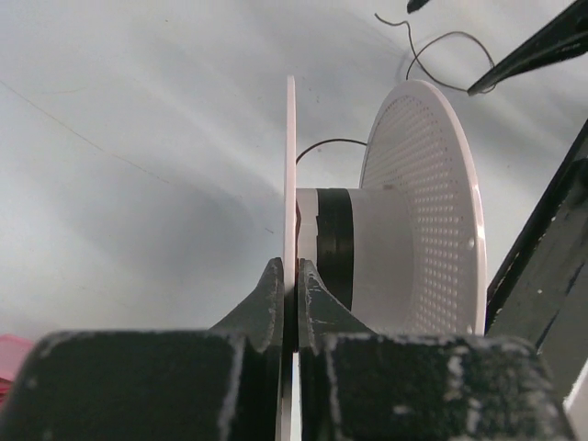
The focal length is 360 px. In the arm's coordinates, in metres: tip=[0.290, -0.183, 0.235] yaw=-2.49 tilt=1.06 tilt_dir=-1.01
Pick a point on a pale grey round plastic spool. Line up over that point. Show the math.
Pale grey round plastic spool: at (419, 273)
Spot straight below the gripper: (260, 272)
Error right in the image ≈ 0.063 m
Error up in the image ≈ -0.005 m
Image right, in the arm's axes = (cos(yaw), sin(yaw)) = (cos(-2.49), sin(-2.49)) = (-0.795, -0.606)
Image up, in the arm's axes = (-sin(yaw), cos(yaw)) = (0.606, -0.795)
Move = error right × image right + error up × image up = 0.063 × (-0.795, -0.606) + (-0.005) × (0.606, -0.795) = (-0.053, -0.034) m
Goal = tip + move = (0.290, -0.183) + (-0.053, -0.034) = (0.237, -0.217) m
Distance to move = √((-0.053)² + (-0.034)²) = 0.063 m
Lined up to begin with (within 0.02 m)? 0.063 ≥ 0.02, so no
